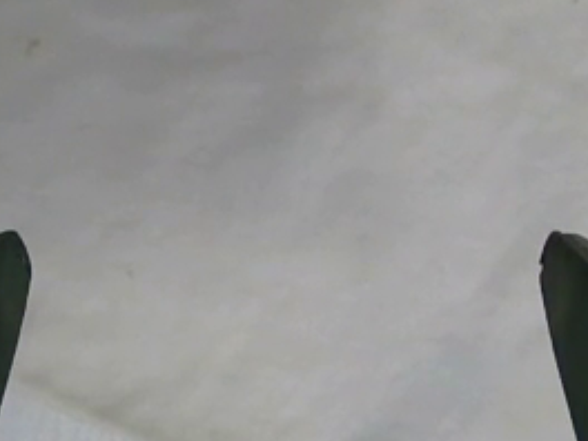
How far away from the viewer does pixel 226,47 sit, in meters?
Close to 0.207 meters.
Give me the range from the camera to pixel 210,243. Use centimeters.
Somewhere near 22.7 centimeters.
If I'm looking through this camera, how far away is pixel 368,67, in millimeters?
It's about 216 millimeters away.
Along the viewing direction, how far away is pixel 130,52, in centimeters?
That's 20.3 centimeters.
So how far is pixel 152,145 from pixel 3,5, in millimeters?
They're about 48 millimeters apart.
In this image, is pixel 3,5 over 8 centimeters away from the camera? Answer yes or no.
Yes
